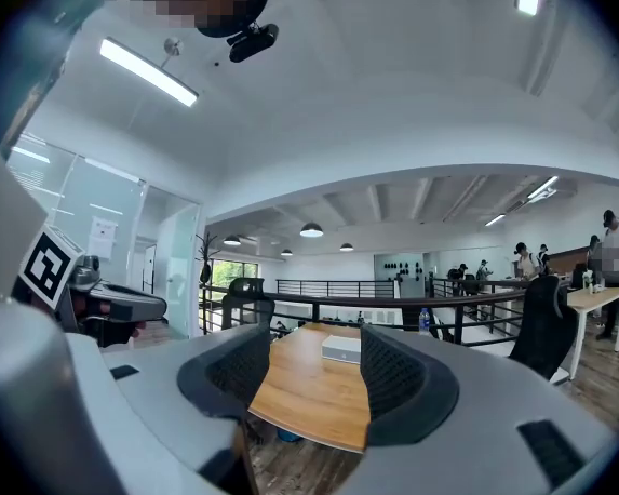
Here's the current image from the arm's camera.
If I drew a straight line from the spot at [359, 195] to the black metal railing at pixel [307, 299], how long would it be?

approximately 4.21 m

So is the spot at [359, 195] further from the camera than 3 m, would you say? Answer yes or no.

yes

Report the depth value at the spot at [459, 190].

approximately 3.48 m

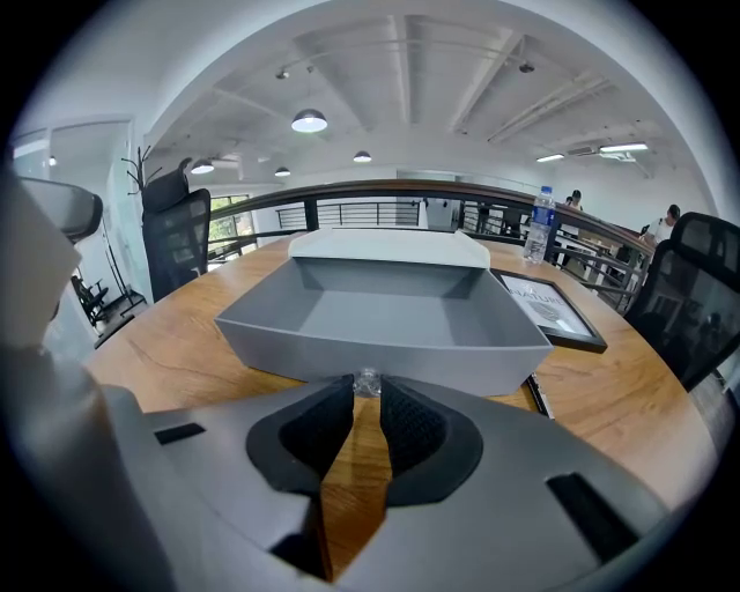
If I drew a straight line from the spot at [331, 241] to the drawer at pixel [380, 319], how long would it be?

approximately 0.15 m

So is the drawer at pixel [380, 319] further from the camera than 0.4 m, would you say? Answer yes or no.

no

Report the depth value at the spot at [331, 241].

approximately 0.26 m

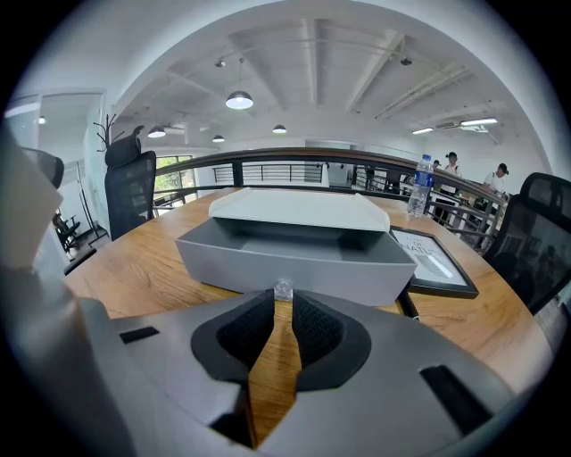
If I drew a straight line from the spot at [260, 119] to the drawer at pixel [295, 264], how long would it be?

approximately 6.73 m

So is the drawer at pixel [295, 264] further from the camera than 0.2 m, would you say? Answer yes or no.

no

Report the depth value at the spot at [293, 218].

approximately 0.16 m

